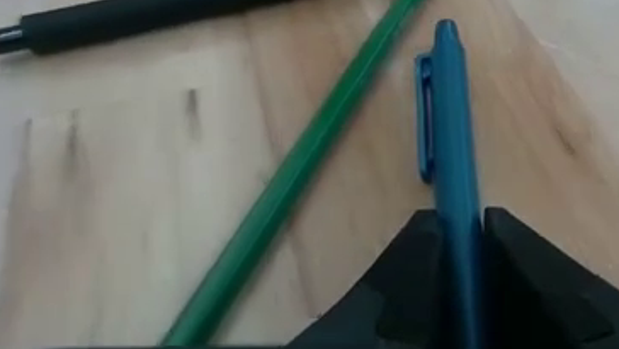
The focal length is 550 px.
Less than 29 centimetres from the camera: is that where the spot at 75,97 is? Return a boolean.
True
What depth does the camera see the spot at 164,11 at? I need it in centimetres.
~14.2 centimetres.
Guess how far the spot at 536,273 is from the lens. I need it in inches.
~2.9 inches.
